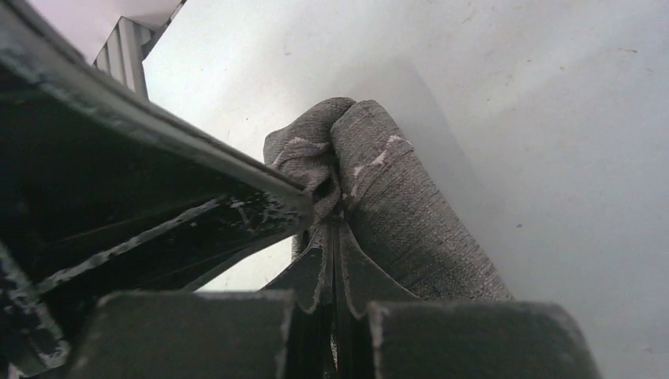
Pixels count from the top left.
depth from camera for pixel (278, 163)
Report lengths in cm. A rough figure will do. Estimated at 14 centimetres.
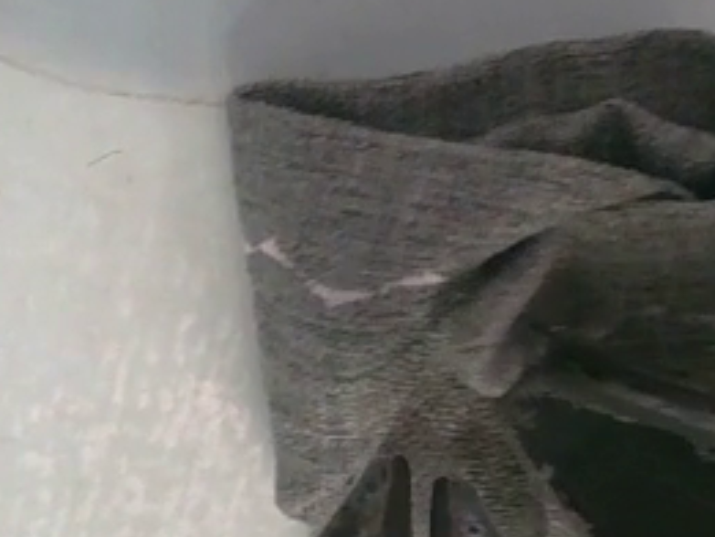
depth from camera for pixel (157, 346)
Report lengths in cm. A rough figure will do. Estimated at 18 centimetres.
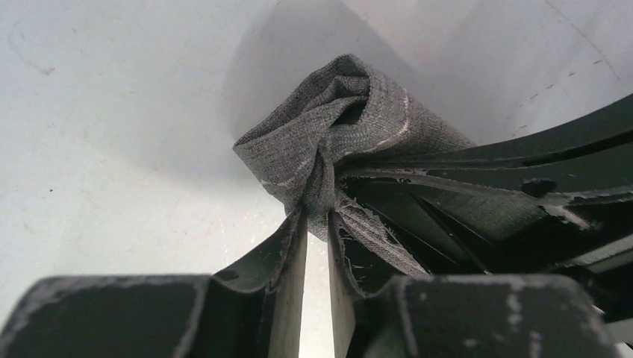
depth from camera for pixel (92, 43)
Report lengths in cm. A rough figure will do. Estimated at 12 centimetres.
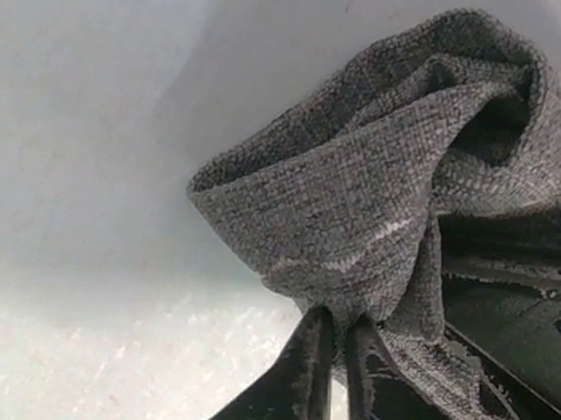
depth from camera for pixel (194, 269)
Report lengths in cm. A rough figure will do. Estimated at 15 centimetres.
